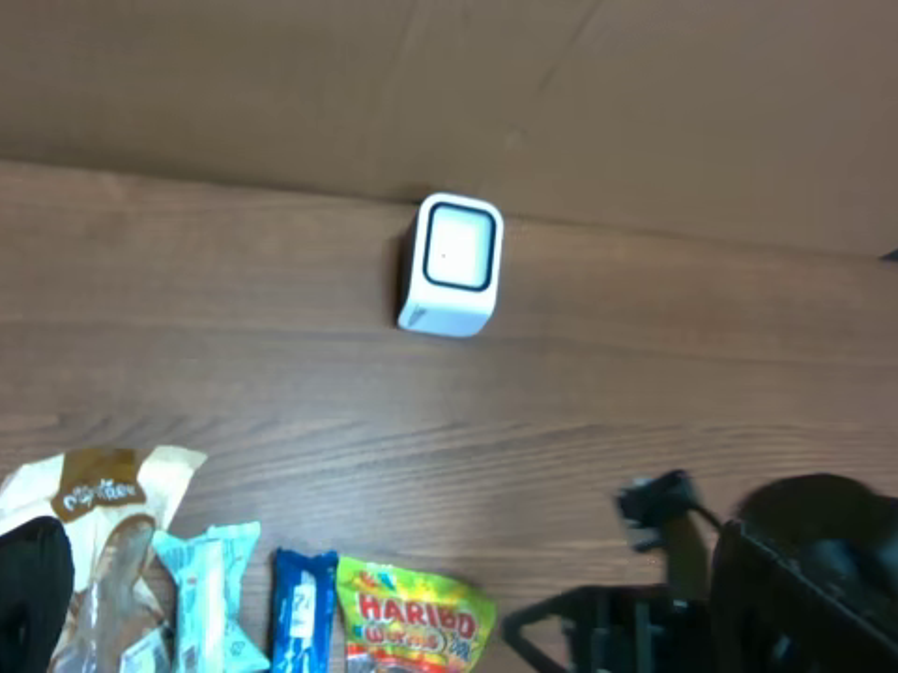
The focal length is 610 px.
Q: How far must you still advance to be level with the teal packet @ (204, 559)? Roughly is fine.
A: 11 inches
Q: What's the along-axis gap between the gripper tips and the tan packet @ (109, 488)? Roughly is fine.
A: 11 inches
Q: Estimate the camera's range to the blue bar wrapper @ (304, 576). Roughly is fine.
A: 19 inches
